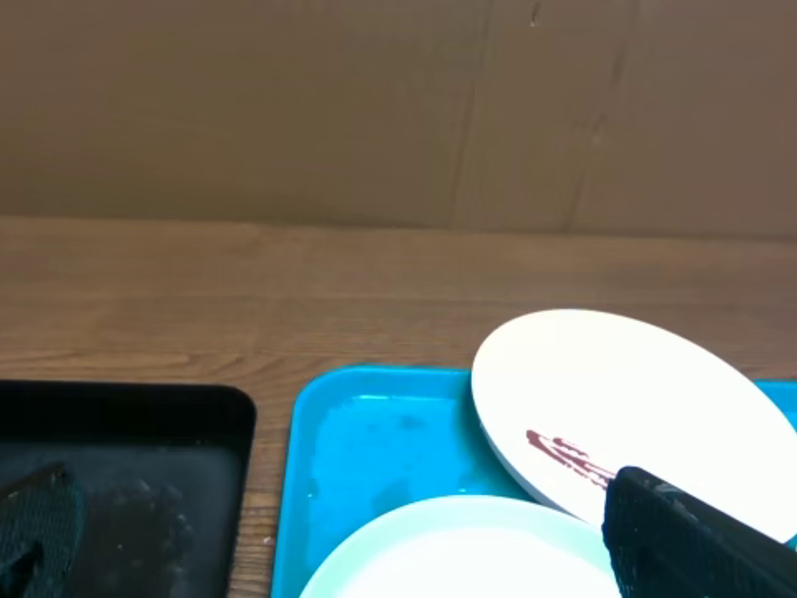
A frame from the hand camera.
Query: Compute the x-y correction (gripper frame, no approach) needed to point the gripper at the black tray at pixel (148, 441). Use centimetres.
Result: It's 11.4cm to the left and 14.0cm down in the gripper's frame.
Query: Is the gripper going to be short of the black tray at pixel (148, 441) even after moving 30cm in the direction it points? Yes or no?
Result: No
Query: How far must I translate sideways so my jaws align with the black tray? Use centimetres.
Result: For the black tray: 11.4cm to the left.
